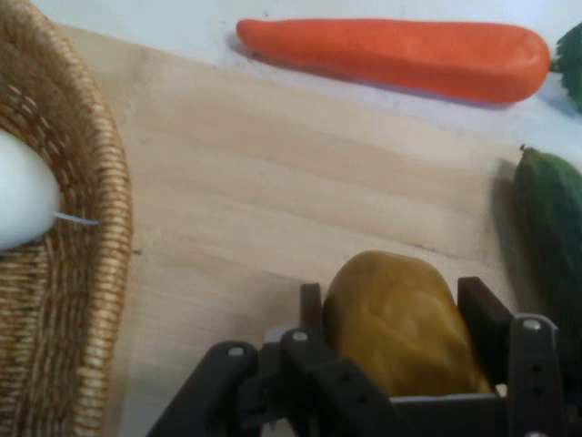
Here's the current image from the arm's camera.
[request] What's the camera's distance to the yellow-brown potato at column 400, row 319? Answer in millimeters. Digits only.
[reply] 157
[request] Camera distance of the point at column 113, row 224? Answer in millimeters. Digits only.
[reply] 179
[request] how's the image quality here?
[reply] Well lit but a bit soft.
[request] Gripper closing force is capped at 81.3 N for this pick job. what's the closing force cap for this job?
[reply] The closing force cap is 81.3 N.
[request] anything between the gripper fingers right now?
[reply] Yes, a rounded yellow-brown object that looks like a potato is between the fingers.
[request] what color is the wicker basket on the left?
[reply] The basket is a golden brown.
[request] Depth of the point at column 166, row 322 from the viewer? Answer in millimeters. Digits only.
[reply] 248
